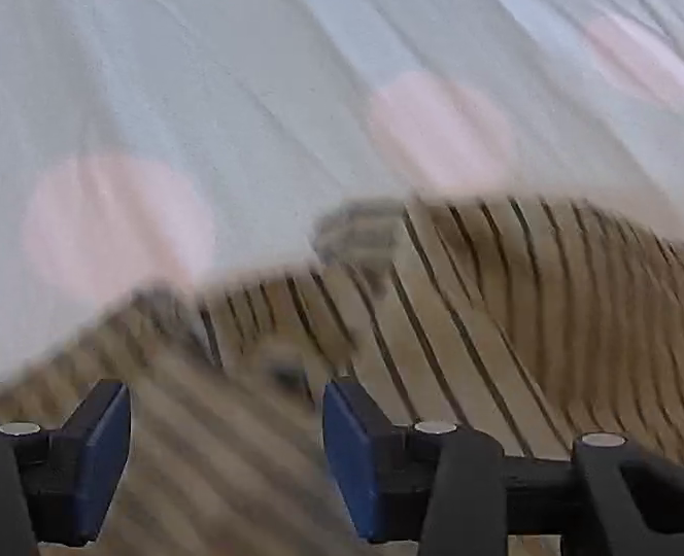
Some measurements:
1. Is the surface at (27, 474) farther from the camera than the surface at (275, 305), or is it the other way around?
surface at (275, 305)
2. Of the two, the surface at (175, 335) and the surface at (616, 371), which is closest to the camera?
surface at (175, 335)
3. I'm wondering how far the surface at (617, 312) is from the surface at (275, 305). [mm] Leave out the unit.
123
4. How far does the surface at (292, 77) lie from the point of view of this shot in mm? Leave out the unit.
317
